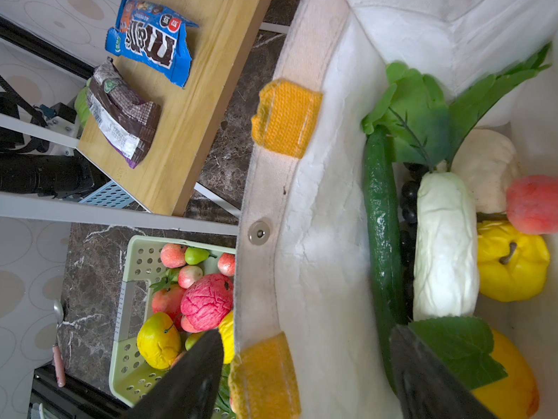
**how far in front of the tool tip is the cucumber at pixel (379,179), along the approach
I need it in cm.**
Around 12.0 centimeters forward.

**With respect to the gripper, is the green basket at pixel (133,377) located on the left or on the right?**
Should be left.

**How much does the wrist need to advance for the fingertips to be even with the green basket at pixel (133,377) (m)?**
0.147 meters in the pointing direction.

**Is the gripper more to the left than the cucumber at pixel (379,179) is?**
Yes.

